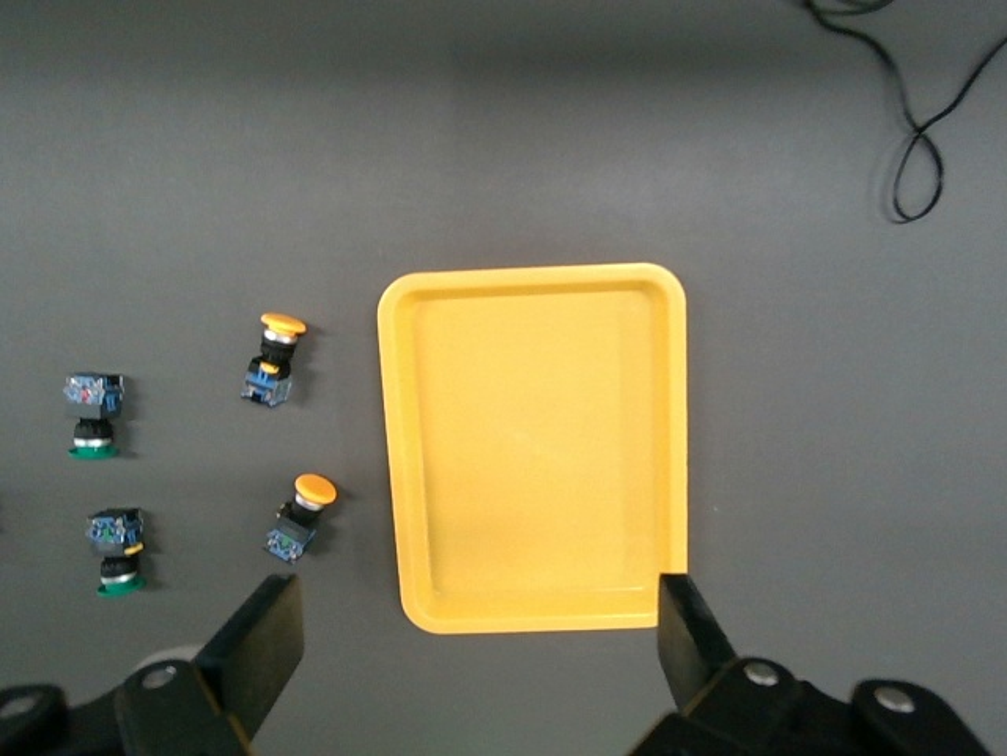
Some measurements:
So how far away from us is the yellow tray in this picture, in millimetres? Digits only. 568
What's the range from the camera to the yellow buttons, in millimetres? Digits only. 540
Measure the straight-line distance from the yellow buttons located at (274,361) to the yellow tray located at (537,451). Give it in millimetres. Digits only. 250
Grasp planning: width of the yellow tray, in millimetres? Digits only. 264
